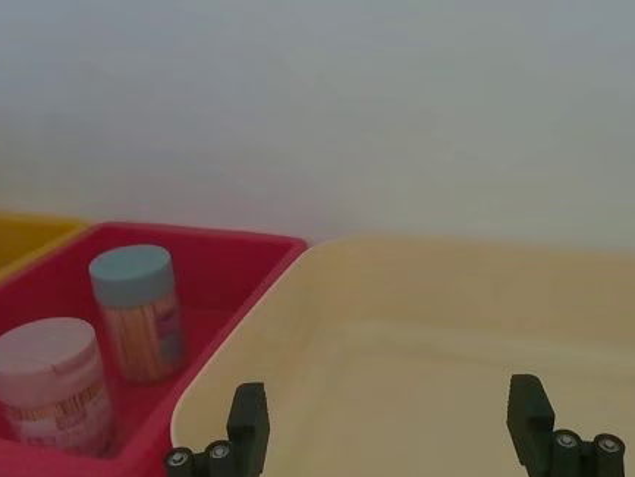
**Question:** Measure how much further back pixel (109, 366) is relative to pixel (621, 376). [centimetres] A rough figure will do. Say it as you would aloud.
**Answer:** six centimetres

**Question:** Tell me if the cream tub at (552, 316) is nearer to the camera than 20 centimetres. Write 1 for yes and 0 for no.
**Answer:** 0

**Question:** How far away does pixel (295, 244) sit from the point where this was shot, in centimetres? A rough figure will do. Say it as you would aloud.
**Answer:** forty-two centimetres

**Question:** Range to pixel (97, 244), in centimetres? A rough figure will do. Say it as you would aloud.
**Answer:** forty-five centimetres

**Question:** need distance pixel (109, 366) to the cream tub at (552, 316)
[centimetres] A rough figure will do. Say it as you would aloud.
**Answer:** thirty centimetres

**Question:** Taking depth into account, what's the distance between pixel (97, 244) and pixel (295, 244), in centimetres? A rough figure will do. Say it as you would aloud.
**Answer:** sixteen centimetres

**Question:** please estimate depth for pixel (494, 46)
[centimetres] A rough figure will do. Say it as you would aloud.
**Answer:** thirty-three centimetres

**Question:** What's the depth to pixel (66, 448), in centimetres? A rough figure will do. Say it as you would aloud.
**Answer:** twenty-nine centimetres

